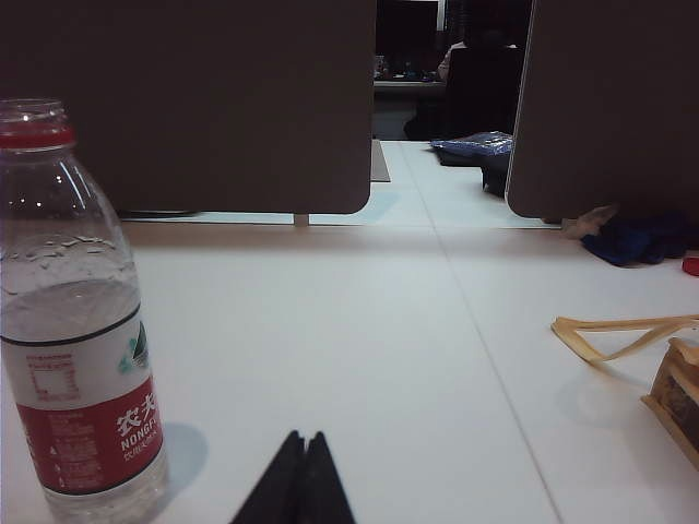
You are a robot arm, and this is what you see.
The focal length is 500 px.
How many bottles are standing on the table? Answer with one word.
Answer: One
Report the depth value at the spot at column 334, row 424.
Answer: 14.1 inches.
I want the depth gap: how far behind the bottle at pixel column 75, row 317 is the point at pixel column 677, row 394?
Answer: 5.4 inches.
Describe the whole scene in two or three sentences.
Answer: A white tabletop fills most of the view, with a clear plastic bottle with a red and white label on the left and a brown item beside a beige strap at the right edge. Dark divider panels stand across the table, and through the gap between them more of the office can be seen, including a dark screen. The black tips of a gripper poke in at the bottom.
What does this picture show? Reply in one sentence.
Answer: It shows a white office table with a water bottle on the left, a woven-looking item with a beige strap on the right, and dark divider panels behind them.
camera to the spot at column 631, row 340 distance pls
Answer: 18.7 inches.
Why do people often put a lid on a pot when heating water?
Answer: A lid traps heat and steam, so the water boils sooner.
What's the distance from my viewpoint to the beige strap at pixel column 617, row 333?
Answer: 19.0 inches.
